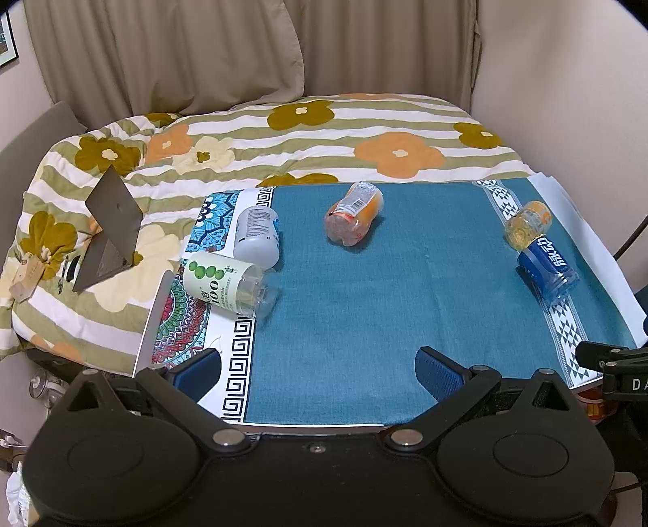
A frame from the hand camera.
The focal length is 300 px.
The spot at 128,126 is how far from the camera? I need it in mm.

1119 millimetres

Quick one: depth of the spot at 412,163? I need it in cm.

84.6 centimetres

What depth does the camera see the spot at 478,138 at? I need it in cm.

91.5 centimetres

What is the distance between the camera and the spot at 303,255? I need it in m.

0.415 metres

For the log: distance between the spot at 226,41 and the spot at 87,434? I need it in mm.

1478 millimetres

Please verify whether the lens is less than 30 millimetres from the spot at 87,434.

No

